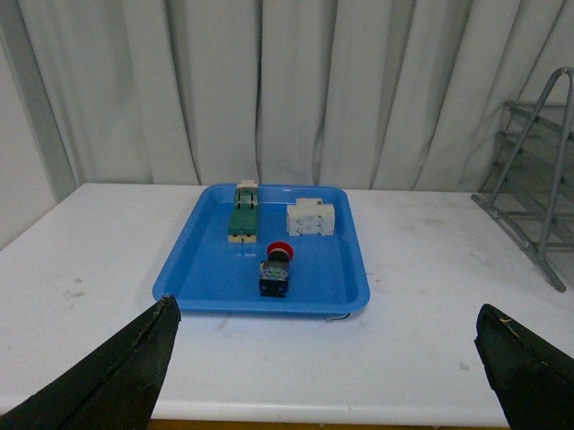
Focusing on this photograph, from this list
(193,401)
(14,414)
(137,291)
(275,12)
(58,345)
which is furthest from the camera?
(275,12)

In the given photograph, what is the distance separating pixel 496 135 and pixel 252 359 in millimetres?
587

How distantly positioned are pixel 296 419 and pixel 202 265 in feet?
0.843

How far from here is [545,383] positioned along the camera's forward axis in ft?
0.245

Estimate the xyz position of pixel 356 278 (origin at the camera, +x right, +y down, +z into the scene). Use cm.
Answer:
(8.8, 8.0, 46.1)

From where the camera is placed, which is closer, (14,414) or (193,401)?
(14,414)

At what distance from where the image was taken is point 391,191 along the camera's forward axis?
2.450 ft

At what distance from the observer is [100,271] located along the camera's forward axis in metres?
0.515

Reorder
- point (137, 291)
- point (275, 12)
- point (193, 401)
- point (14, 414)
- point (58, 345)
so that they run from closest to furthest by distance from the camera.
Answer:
point (14, 414) < point (193, 401) < point (58, 345) < point (137, 291) < point (275, 12)

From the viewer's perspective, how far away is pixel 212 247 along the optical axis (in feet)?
1.859

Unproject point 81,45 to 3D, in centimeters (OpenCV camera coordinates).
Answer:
(-33.8, -27.9, 60.8)

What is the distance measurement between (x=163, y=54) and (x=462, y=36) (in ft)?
1.569

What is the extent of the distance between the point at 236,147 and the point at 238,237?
7.98 inches

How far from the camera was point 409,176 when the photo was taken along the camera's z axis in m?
0.732

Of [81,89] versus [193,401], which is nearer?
[193,401]

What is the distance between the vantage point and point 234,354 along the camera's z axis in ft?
1.294

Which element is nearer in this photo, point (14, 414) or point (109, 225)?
point (14, 414)

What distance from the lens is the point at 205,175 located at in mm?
728

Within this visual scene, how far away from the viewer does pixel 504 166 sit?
624 mm

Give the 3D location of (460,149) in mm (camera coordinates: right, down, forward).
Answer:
(319, -121, 677)

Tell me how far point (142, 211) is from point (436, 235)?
1.681ft

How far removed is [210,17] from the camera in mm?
573

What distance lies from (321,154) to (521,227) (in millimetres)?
370
